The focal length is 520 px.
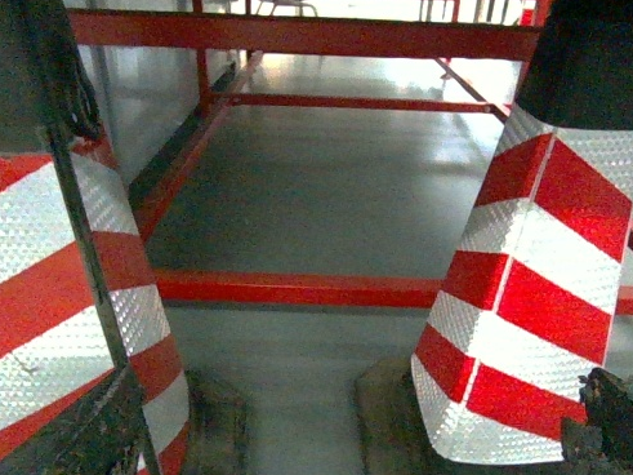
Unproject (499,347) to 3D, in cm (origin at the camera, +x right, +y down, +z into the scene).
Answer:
(19.8, 12.0, 55.7)

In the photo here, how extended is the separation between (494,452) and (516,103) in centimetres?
39.8

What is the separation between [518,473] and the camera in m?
0.62

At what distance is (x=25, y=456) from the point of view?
73mm

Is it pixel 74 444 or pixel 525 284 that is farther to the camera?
pixel 525 284

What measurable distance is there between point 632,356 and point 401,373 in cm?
45.7

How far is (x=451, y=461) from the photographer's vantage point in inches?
24.12

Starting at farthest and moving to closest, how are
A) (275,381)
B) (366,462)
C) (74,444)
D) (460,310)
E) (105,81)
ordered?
1. (105,81)
2. (275,381)
3. (366,462)
4. (460,310)
5. (74,444)

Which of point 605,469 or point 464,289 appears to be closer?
point 605,469

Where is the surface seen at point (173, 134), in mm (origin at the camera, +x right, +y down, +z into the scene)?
(-458, -327, 1696)

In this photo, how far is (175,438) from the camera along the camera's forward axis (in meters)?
0.59

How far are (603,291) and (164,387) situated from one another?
1.573 ft

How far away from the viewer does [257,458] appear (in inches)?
28.13

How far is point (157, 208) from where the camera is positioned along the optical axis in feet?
3.67

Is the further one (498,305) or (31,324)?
(498,305)

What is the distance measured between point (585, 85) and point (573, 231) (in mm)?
137

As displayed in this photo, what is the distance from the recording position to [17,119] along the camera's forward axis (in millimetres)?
389

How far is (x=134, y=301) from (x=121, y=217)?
3.22 inches

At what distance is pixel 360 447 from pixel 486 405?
23.0 centimetres

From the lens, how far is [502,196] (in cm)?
54.8

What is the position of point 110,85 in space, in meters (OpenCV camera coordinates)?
(-0.463, -0.340, 1.195)

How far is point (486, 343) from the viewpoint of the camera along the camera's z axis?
1.827 ft

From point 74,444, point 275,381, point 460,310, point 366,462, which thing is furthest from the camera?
point 275,381
